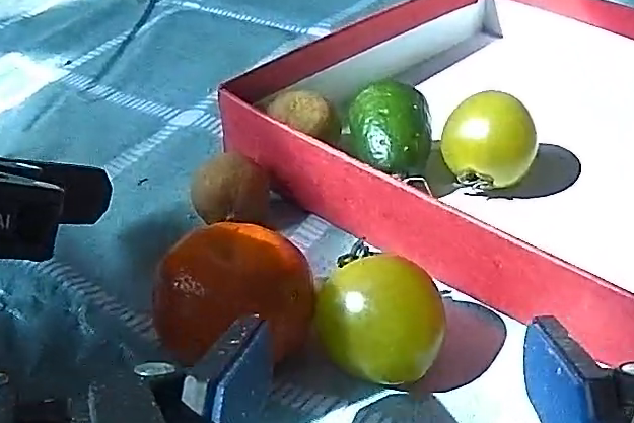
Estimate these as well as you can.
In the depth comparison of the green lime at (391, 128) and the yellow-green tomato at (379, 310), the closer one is the yellow-green tomato.
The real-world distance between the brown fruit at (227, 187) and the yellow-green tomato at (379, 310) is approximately 0.080 meters.
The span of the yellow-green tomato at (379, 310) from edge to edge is 0.034 meters.
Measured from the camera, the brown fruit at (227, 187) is 0.245 meters away.
